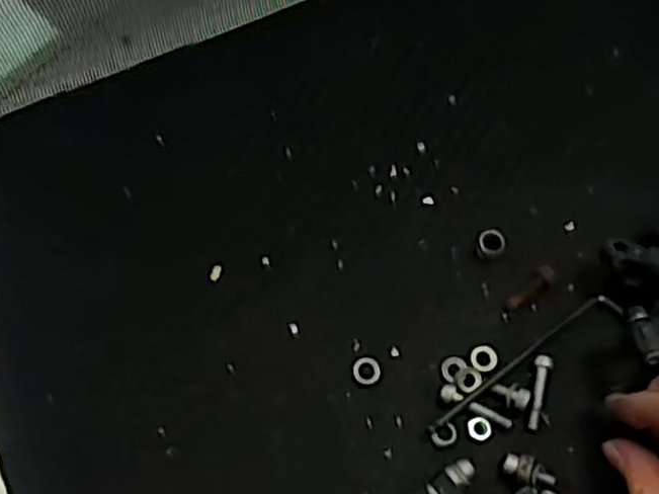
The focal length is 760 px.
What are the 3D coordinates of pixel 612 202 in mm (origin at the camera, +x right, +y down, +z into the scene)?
(141, -22, 381)

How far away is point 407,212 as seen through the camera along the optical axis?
38.3 cm

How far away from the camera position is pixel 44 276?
36.2cm

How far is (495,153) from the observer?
1.303ft

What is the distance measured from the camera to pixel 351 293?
363 mm

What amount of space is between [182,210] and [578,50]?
23.0cm

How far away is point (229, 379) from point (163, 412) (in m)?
0.032

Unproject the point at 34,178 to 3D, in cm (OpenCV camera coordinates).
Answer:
(-15.3, -3.5, 39.2)

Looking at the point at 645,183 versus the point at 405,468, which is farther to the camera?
the point at 645,183

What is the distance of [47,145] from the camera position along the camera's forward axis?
1.323 feet

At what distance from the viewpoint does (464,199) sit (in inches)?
15.18

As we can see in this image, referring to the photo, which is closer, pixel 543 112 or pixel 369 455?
pixel 369 455

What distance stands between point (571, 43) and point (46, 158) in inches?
11.39

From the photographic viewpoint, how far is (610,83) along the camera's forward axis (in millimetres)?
406

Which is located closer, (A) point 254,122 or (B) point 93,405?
(B) point 93,405

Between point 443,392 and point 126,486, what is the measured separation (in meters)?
0.143

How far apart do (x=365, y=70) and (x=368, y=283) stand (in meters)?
0.129

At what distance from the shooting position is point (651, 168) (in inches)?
15.21

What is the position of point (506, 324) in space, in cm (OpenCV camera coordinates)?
(8.3, 3.6, 35.6)

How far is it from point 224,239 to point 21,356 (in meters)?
0.108

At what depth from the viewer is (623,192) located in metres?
0.383
